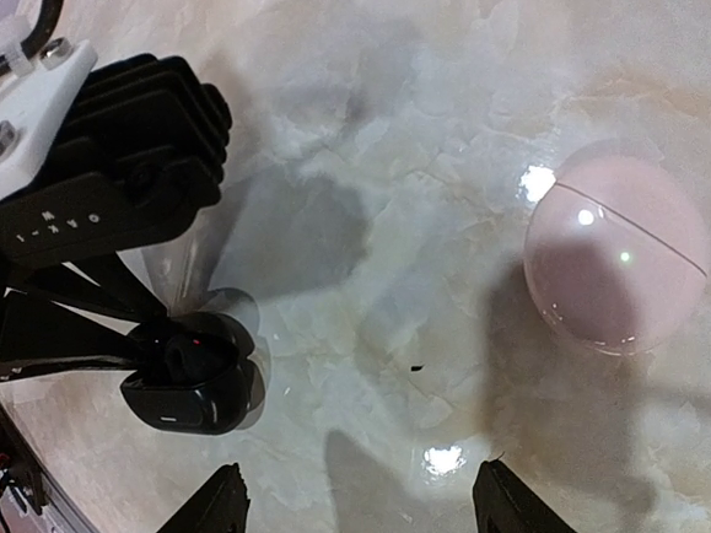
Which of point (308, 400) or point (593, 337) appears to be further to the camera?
point (308, 400)

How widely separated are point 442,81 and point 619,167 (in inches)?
2.39

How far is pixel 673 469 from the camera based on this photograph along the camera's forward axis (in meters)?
0.09

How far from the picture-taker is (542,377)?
11.0cm

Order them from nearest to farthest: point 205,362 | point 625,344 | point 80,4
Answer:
point 625,344, point 205,362, point 80,4

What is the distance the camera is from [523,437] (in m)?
0.11

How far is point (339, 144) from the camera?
136 millimetres

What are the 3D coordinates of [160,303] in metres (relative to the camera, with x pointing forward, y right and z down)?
(0.159, -0.080, 0.015)

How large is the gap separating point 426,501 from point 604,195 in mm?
109

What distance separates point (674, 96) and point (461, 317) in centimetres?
9.4

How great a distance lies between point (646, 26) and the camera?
9.1 cm

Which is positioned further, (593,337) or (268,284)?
(268,284)

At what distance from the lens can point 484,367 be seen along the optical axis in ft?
0.39

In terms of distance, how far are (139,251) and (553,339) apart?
7.03 inches

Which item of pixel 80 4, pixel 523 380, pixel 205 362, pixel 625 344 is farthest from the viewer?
pixel 80 4

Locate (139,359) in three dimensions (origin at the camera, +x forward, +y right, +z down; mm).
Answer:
(141, -81, 35)

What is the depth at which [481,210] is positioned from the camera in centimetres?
11.7

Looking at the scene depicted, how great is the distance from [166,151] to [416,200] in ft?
0.27

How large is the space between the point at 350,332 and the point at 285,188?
0.181ft

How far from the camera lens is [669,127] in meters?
0.09

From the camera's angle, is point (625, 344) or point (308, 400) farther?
point (308, 400)

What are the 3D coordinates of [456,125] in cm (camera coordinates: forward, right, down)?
(11.9, 3.0, -4.2)

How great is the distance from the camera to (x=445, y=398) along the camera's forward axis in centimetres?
12.3
